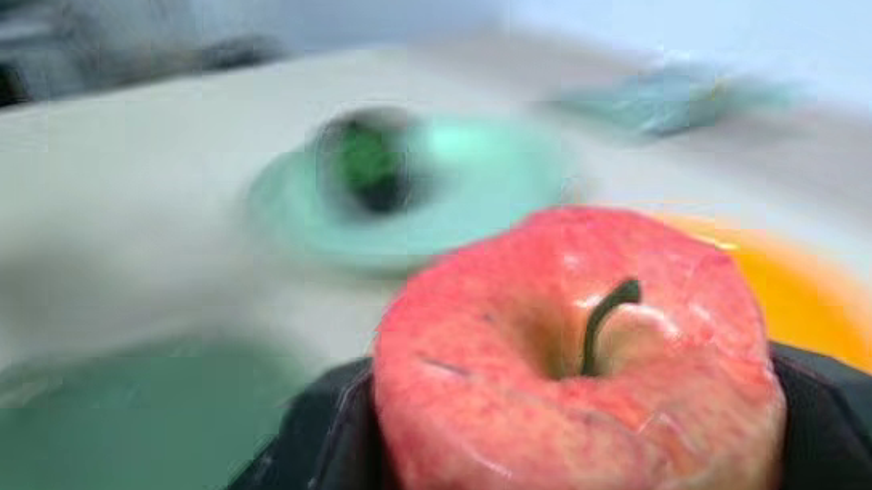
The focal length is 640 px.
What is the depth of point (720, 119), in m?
0.516
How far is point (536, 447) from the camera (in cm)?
6.6
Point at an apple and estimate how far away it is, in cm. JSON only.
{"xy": [579, 396], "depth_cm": 7.1}
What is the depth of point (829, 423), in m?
0.071
